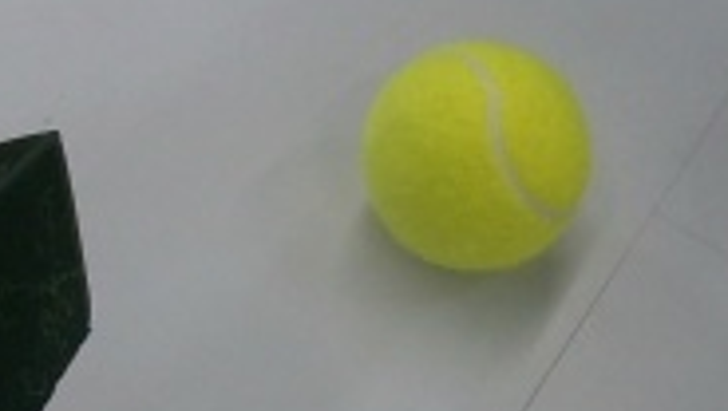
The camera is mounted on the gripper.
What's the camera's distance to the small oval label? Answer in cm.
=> not in view
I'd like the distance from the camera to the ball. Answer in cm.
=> 22.4
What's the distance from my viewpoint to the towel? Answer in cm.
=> can't see any towel
